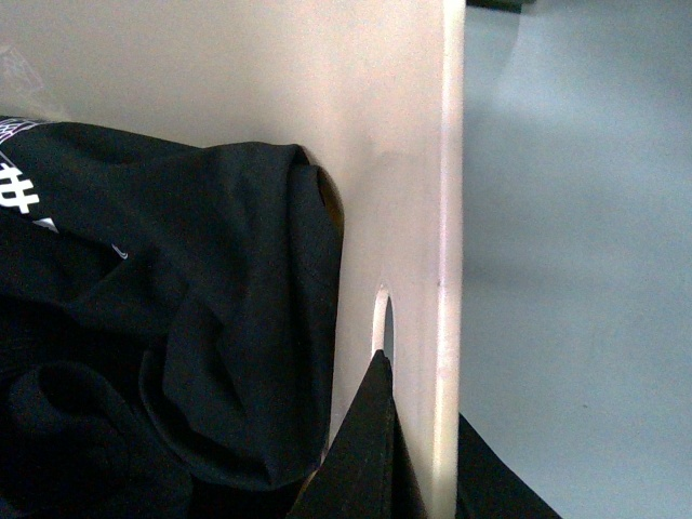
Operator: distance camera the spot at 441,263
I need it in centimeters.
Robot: 6.4 centimeters
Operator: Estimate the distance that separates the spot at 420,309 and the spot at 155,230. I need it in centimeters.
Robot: 15.6 centimeters
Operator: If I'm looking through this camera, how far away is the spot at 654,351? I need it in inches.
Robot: 11.3 inches
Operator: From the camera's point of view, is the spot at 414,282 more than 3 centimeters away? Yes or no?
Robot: yes
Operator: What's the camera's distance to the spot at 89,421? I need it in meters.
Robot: 0.196 meters
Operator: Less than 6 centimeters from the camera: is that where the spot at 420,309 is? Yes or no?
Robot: no
